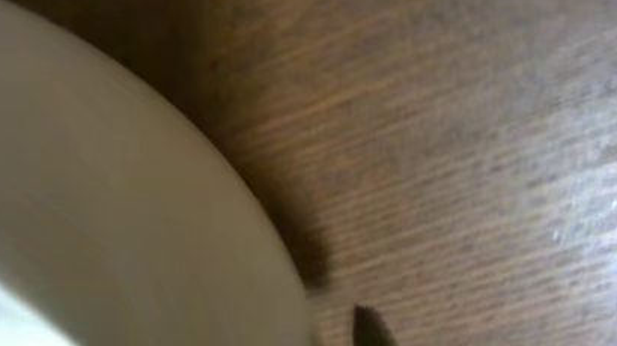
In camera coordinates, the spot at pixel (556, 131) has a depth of 91 millimetres.
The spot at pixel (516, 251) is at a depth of 102 millimetres.
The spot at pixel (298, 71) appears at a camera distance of 90 millimetres.
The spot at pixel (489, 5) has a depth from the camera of 82 millimetres.
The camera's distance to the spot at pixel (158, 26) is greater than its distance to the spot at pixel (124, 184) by 29 millimetres.
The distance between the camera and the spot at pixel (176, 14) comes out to 88 millimetres.
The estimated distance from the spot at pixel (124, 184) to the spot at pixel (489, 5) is 65 millimetres.
